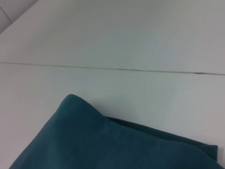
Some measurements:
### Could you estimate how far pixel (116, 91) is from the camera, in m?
It's roughly 0.364 metres from the lens.

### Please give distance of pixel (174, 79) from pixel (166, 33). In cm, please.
Somewhere around 13.2 centimetres.

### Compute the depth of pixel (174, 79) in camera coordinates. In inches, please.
Depth: 13.4 inches.

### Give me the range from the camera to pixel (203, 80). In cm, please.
It's 31.9 centimetres away.

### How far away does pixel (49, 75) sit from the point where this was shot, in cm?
Around 47.1 centimetres.

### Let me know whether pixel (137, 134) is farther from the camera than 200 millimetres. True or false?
True.

